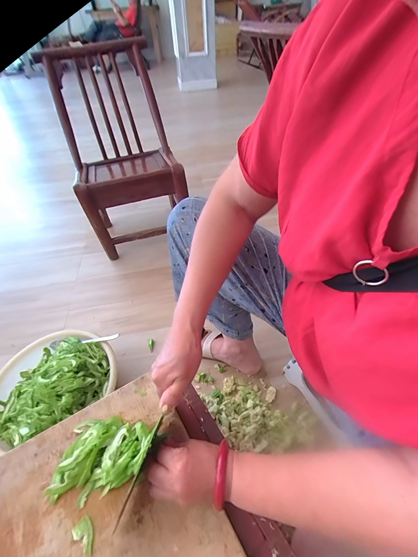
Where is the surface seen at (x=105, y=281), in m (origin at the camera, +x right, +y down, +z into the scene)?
(-0.385, 0.012, 0.939)

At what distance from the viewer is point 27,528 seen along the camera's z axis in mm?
328

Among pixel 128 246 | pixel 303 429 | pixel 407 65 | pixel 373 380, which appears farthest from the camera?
pixel 128 246

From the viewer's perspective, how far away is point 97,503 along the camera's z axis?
1.122 feet

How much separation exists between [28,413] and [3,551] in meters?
0.25

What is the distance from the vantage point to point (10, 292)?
951 mm

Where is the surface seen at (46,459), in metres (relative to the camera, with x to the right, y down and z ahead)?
(-0.244, 0.271, 0.378)

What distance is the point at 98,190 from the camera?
2.770ft

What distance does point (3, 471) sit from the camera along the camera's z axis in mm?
372

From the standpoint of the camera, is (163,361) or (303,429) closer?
(163,361)

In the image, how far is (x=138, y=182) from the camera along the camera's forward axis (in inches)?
34.15

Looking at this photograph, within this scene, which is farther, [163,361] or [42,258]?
[42,258]

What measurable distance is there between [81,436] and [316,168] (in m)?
0.48

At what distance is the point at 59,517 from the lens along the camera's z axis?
13.19 inches

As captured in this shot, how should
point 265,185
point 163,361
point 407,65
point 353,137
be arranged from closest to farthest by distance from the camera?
1. point 407,65
2. point 353,137
3. point 265,185
4. point 163,361

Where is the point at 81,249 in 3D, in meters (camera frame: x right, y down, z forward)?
(-0.549, -0.123, 1.081)

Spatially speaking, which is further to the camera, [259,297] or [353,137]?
[259,297]

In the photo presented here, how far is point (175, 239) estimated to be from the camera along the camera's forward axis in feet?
1.66

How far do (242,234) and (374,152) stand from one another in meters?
0.21

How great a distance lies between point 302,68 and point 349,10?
4.4cm

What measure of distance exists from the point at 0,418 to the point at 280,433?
634 millimetres

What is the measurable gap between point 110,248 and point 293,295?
822 mm

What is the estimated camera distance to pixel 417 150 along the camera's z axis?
0.15 metres
